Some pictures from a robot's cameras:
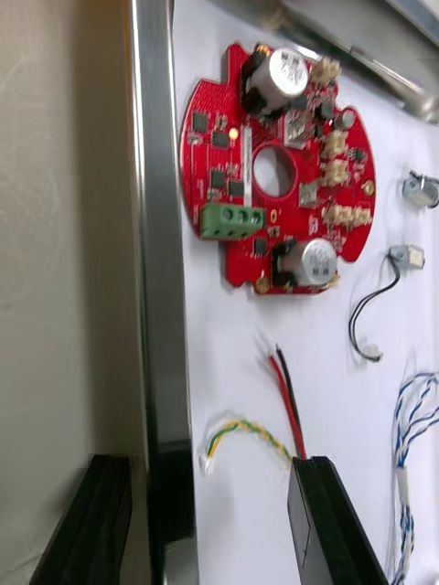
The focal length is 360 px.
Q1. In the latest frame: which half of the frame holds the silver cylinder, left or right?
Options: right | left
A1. right

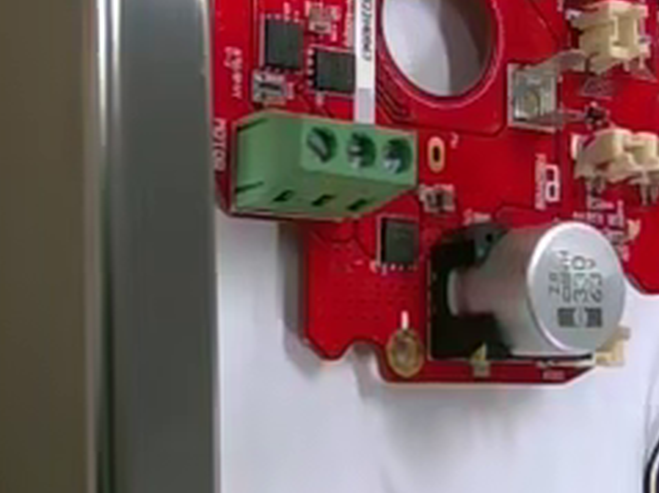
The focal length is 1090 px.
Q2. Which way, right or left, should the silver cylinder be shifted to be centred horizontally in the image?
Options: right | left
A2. left

